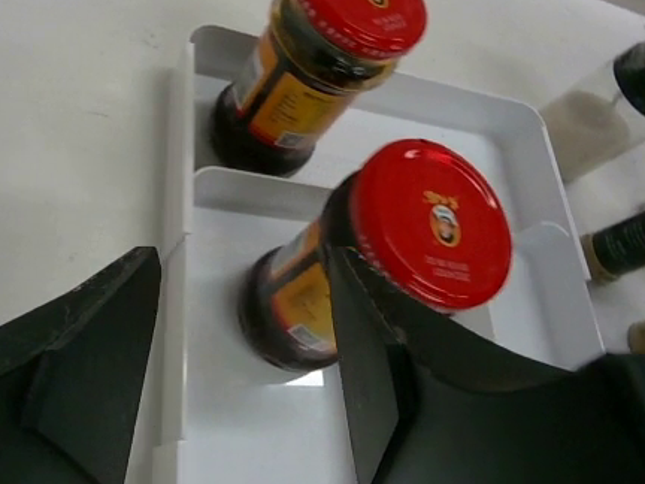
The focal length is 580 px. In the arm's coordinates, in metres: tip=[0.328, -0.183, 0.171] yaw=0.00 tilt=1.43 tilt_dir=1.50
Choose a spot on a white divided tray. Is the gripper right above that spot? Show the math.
White divided tray: at (253, 469)
Going straight down, the gripper lands at: (118, 385)
Error right in the image ≈ 0.068 m
Error up in the image ≈ -0.034 m
Image right, in the arm's axes = (cos(yaw), sin(yaw)) = (cos(0.00), sin(0.00)) = (1.000, 0.000)
Image up, in the arm's axes = (-sin(yaw), cos(yaw)) = (0.000, 1.000)
Move = error right × image right + error up × image up = 0.068 × (1.000, 0.000) + (-0.034) × (0.000, 1.000) = (0.068, -0.034) m
Target = tip + move = (0.328, -0.183) + (0.068, -0.034) = (0.396, -0.217) m
Distance to move = √(0.068² + (-0.034)²) = 0.076 m
Lined up (within 0.02 m)? 0.076 ≥ 0.02, so no
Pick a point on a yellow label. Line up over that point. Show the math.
Yellow label: at (303, 302)
Going straight down, the gripper lands at: (118, 385)
Error right in the image ≈ 0.060 m
Error up in the image ≈ 0.024 m
Image right, in the arm's axes = (cos(yaw), sin(yaw)) = (cos(0.00), sin(0.00)) = (1.000, 0.000)
Image up, in the arm's axes = (-sin(yaw), cos(yaw)) = (0.000, 1.000)
Move = error right × image right + error up × image up = 0.060 × (1.000, 0.000) + 0.024 × (0.000, 1.000) = (0.060, 0.024) m
Target = tip + move = (0.328, -0.183) + (0.060, 0.024) = (0.388, -0.159) m
Distance to move = √(0.060² + 0.024²) = 0.065 m
Lined up already (within 0.02 m)? 0.065 ≥ 0.02, so no
